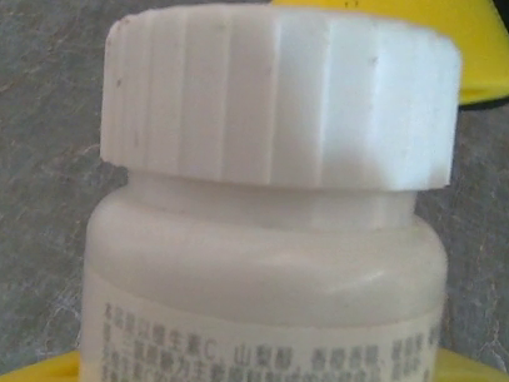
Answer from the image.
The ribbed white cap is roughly 1.7 cm across.
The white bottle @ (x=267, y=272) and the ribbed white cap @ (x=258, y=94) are 1.7 cm apart.
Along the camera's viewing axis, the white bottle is 4.9 cm out.
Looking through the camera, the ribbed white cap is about 4.8 cm away.
